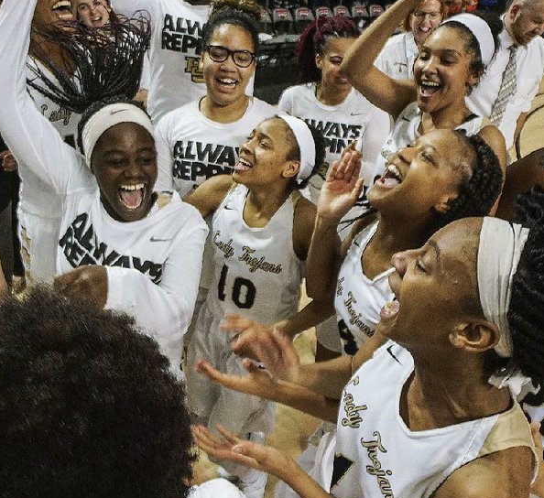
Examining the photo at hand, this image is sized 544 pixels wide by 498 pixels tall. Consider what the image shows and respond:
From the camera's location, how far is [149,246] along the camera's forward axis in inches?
72.4

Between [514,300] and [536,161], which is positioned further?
[536,161]

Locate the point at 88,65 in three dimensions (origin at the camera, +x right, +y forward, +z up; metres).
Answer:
(-0.68, 2.15, 0.68)

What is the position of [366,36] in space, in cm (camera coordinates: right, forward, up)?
(39, 239, 88)

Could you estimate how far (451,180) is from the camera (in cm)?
176

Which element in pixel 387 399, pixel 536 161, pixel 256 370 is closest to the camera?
pixel 387 399

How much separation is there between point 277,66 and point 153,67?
4922mm

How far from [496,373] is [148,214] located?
116cm

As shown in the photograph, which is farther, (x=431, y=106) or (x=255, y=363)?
(x=431, y=106)

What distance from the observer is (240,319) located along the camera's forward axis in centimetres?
163

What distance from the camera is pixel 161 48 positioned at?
10.4 feet

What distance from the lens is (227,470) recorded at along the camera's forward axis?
2451 millimetres

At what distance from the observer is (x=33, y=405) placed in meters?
0.67

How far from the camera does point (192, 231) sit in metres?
1.89

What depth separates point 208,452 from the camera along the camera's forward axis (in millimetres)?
1457

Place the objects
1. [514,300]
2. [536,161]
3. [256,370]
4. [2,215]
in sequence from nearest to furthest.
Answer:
[514,300]
[256,370]
[536,161]
[2,215]

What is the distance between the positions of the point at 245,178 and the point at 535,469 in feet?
4.45

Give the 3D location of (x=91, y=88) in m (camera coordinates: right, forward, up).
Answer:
(-0.68, 2.18, 0.61)

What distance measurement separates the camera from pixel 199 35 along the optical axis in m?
3.10

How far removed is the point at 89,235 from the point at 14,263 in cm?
183

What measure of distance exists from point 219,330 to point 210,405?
0.37m

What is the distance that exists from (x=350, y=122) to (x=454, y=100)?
2.53 ft

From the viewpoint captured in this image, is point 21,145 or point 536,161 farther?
point 536,161
